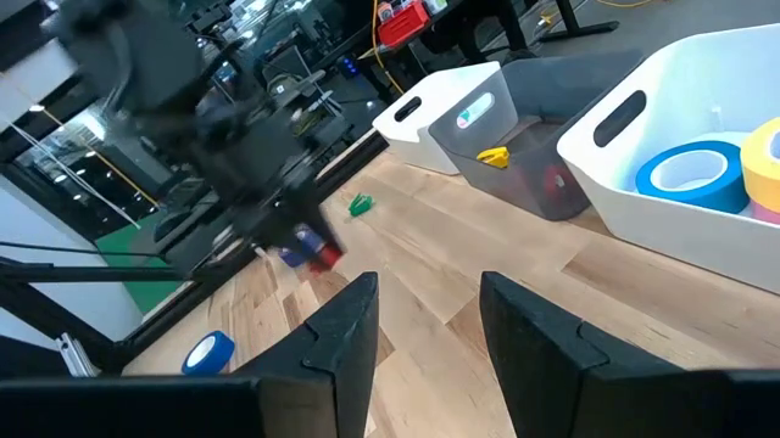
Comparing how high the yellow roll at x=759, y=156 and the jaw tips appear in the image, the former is higher.
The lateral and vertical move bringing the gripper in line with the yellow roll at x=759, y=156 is 18 cm right and 2 cm up.
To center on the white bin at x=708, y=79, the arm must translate right.
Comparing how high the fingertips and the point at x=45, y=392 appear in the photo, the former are higher.
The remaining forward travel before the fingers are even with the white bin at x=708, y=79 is 20 cm.
